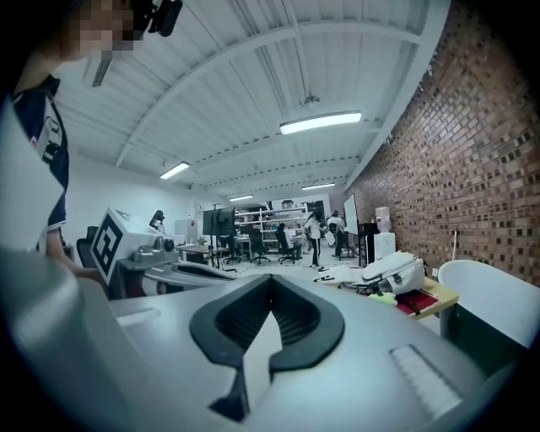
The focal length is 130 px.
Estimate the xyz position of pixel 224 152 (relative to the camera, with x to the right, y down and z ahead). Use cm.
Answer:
(-113.8, -139.5, 267.6)

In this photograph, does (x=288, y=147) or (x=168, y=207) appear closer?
(x=288, y=147)

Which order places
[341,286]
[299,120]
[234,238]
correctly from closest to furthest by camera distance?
[341,286] < [299,120] < [234,238]

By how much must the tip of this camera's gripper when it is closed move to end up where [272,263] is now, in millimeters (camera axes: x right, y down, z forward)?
(-6, 1541, 3716)

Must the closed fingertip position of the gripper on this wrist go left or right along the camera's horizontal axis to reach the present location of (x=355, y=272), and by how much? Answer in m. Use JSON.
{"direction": "right", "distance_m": 0.526}

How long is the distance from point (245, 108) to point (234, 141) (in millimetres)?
860

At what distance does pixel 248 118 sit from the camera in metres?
1.828

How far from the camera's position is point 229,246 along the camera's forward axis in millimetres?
4054

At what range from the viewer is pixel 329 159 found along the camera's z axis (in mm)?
3297

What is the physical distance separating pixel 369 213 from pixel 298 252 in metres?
2.592

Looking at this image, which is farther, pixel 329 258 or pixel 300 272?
pixel 329 258

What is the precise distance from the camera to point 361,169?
2977 millimetres

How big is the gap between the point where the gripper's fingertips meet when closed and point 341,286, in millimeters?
651

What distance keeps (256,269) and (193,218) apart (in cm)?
287.2

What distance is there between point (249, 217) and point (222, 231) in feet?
7.317

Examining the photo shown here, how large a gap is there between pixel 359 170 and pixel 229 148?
3.459m

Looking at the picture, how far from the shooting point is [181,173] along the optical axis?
3162 millimetres

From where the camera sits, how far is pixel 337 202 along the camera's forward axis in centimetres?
456.8

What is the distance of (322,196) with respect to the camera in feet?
15.552

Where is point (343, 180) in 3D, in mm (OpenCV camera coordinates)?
(2652, -1196, 4382)

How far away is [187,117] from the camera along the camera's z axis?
5.111ft

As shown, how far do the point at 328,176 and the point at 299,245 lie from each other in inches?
108.47

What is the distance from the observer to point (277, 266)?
3.508 m

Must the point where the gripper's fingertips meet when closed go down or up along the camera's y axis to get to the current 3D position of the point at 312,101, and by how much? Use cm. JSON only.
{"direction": "up", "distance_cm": 135.7}

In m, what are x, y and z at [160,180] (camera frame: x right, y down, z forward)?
(-3.496, -0.986, 3.145)

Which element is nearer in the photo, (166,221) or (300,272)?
(300,272)

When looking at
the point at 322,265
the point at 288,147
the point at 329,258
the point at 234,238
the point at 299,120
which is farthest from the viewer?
the point at 234,238
